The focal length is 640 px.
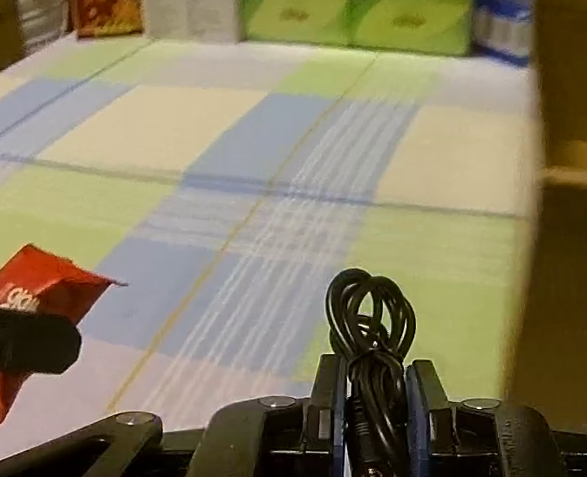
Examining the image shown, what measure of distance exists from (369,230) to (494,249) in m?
0.075

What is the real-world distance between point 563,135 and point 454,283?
207mm

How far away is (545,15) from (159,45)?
0.451 m

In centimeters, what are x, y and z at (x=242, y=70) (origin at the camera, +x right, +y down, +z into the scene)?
(-5.3, -16.6, 63.6)

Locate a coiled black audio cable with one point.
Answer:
(372, 357)

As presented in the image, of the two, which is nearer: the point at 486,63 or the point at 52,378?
the point at 52,378

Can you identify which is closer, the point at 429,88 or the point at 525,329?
the point at 525,329

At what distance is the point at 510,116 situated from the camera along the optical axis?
0.519 meters

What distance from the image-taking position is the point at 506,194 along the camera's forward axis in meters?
0.414

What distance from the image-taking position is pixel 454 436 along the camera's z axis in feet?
0.306

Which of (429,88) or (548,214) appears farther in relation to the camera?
(429,88)

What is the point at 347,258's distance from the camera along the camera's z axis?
0.366 meters

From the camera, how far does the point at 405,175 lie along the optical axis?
44.4 cm

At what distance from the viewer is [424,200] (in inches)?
16.33

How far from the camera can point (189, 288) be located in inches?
13.81

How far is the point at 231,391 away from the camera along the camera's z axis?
0.284m

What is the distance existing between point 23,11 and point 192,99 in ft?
3.628

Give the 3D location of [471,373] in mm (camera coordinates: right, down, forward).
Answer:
(79, 61, 282)
